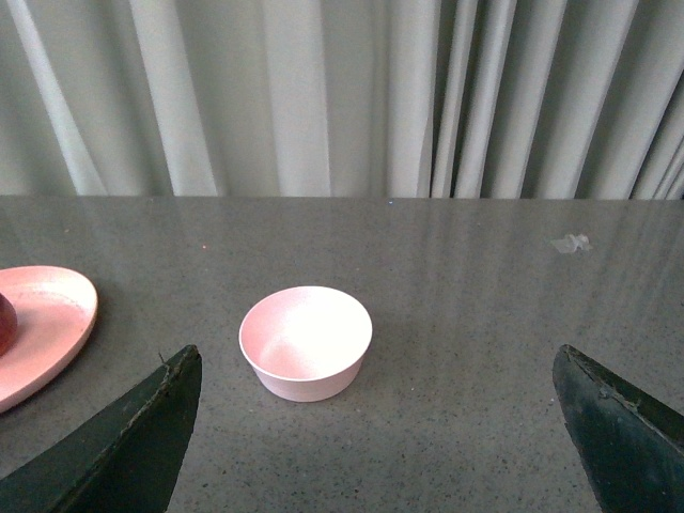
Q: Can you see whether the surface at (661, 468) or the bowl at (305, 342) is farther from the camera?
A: The bowl at (305, 342).
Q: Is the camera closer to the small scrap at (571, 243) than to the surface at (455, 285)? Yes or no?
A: No.
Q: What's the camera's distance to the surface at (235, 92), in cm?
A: 66.9 centimetres.
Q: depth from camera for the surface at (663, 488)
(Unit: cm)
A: 7.0 centimetres.
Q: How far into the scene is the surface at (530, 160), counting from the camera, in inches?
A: 26.9 inches.
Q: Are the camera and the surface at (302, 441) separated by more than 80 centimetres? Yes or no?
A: No.
